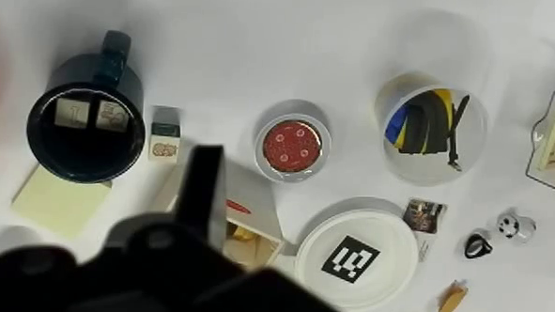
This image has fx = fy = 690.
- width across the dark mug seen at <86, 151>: 3.9 inches.
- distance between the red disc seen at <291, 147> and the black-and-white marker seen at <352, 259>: 7.1 inches.
